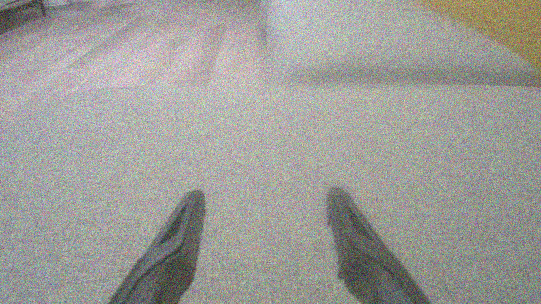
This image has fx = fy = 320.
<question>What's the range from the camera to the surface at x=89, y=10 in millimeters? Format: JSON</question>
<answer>{"result_mm": 2769}</answer>
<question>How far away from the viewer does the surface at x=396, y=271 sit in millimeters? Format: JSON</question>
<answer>{"result_mm": 71}</answer>
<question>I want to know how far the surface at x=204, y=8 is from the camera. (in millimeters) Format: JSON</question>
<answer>{"result_mm": 2909}</answer>
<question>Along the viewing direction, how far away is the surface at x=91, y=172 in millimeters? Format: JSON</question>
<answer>{"result_mm": 272}</answer>
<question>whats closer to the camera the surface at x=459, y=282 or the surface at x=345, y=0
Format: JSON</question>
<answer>{"result": "surface at x=459, y=282"}</answer>
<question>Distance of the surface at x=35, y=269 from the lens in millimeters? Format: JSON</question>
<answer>{"result_mm": 192}</answer>
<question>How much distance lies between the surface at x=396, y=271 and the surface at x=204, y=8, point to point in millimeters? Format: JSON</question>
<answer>{"result_mm": 3191}</answer>
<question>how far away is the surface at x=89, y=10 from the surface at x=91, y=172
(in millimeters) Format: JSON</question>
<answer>{"result_mm": 3139}</answer>
